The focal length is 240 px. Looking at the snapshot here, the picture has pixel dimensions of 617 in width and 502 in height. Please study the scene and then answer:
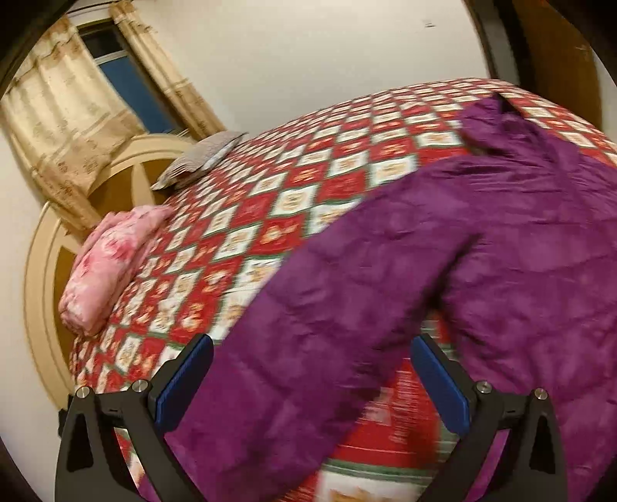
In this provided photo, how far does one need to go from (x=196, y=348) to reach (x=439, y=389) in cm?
10.3

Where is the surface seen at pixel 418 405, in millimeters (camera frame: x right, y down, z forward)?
(78, 101, 138)

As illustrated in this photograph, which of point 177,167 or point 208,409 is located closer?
point 208,409

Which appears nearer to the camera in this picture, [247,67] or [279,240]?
[279,240]

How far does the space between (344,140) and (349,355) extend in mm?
547

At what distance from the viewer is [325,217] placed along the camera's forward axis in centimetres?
35.1

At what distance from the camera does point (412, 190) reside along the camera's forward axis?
247 mm

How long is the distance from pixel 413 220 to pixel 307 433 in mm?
212

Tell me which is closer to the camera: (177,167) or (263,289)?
(263,289)

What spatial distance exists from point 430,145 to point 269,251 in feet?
1.123

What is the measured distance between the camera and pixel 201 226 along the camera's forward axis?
554 millimetres

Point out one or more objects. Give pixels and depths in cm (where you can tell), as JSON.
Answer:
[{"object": "purple padded jacket", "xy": [482, 247], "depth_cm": 16.8}, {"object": "grey pillow", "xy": [200, 158], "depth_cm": 105.3}, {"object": "curved headboard", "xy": [42, 270]}, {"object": "pink floral pillow", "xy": [108, 267], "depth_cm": 50.9}]

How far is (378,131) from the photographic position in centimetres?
50.3

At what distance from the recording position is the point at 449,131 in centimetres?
37.1

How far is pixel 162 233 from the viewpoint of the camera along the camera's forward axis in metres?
0.712

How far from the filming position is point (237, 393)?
0.169m

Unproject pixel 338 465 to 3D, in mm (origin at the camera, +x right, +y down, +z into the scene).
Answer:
(20, 146, 129)

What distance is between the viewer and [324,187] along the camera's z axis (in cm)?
42.3
